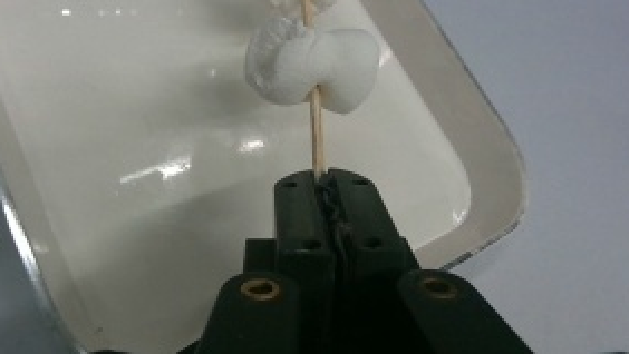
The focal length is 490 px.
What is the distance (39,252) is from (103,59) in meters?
0.060

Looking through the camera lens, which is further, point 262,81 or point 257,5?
point 257,5

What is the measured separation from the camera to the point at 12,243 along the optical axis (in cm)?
10.2

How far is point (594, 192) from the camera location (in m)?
0.215

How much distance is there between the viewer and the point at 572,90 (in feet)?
0.806

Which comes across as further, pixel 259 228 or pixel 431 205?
pixel 431 205

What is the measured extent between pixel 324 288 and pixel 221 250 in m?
0.053

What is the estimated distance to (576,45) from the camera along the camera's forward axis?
0.882 ft

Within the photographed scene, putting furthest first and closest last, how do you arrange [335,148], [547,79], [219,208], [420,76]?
[547,79], [420,76], [335,148], [219,208]

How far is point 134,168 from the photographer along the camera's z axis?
0.398ft

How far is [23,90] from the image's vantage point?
117 mm

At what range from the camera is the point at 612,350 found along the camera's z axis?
0.176 m

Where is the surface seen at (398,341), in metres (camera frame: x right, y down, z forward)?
(0.012, 0.024, 0.071)

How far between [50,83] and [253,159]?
0.057 meters

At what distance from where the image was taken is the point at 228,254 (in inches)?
4.82

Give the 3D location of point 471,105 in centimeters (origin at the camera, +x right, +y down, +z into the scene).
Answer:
(5.4, -2.5, 17.4)

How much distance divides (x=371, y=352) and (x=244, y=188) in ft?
0.220

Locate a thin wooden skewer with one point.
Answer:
(315,134)
